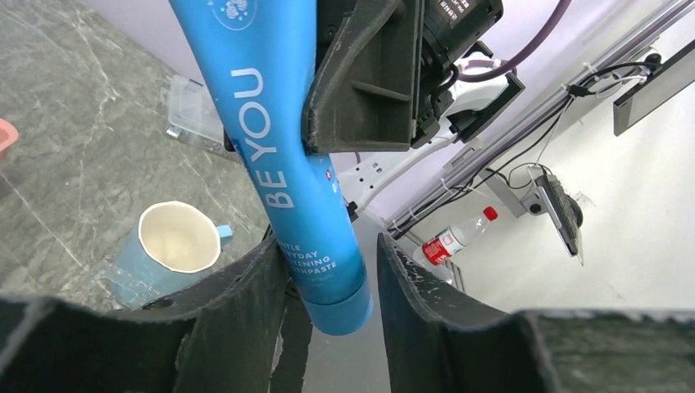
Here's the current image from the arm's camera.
Operator: Which has the larger distance to the camera, point (658, 281) or point (138, 265)?
Robot: point (658, 281)
Operator: camera to point (487, 296) distance pls
Measure in cm. Round it.
Robot: 130 centimetres
Operator: Tell me the distance from the camera to point (378, 101). Measure in cm. Round it.
Robot: 15 centimetres
Operator: Work out how far point (343, 302) is from the camera's viewpoint. Measure in cm. Round it.
Robot: 13 centimetres
Operator: Quick one: depth of point (34, 229) (cm)? Round it.
Robot: 37 centimetres
Operator: So how far away from us is point (583, 40) in this picture (cm)? Round it.
Robot: 70 centimetres
Operator: Could you work out the distance between point (658, 281) and point (487, 296) (cm)? Round it.
Robot: 50 centimetres
